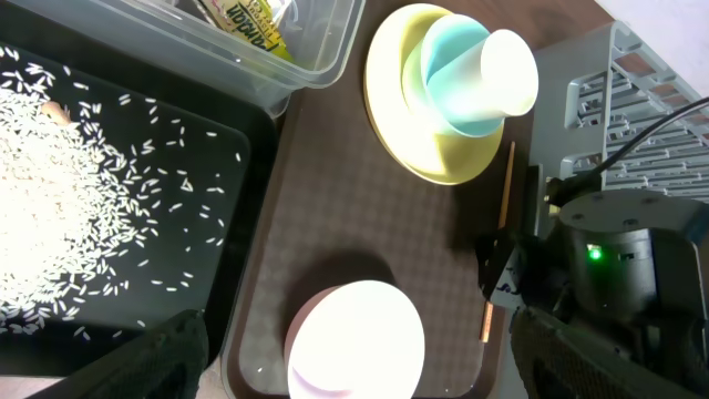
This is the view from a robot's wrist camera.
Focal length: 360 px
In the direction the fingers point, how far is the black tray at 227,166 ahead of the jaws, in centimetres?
approx. 19.0 centimetres
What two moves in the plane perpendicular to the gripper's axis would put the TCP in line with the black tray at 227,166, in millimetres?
100 millimetres to the left; 27 millimetres down
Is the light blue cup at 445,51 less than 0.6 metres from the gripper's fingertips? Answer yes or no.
yes
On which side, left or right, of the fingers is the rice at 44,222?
left
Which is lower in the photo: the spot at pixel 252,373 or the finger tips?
the spot at pixel 252,373
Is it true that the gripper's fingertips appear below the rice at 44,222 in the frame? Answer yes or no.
yes
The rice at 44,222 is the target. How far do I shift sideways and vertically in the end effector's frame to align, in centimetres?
19.4 centimetres to the left; 3.8 centimetres down
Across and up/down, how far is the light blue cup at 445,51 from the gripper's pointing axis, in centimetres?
9.0 centimetres to the right; 4.8 centimetres up
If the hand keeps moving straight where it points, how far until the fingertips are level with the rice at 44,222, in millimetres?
approx. 122 millimetres
